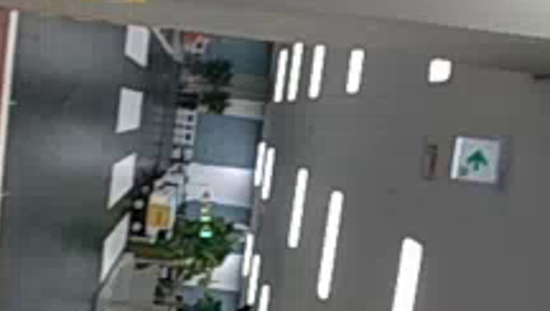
How far away from the viewer does the spot at (413, 286) sit?
[A] 8.8 meters [B] 6.0 meters [C] 4.1 meters
=> [C]
hey which is further back, the spot at (459, 207) or the spot at (136, 256)
[A] the spot at (459, 207) [B] the spot at (136, 256)
=> [B]
Where along the depth axis is the spot at (92, 276), counting from the camera?
[A] 11.8 meters [B] 22.8 meters [C] 6.1 meters [D] 44.1 meters
=> [C]
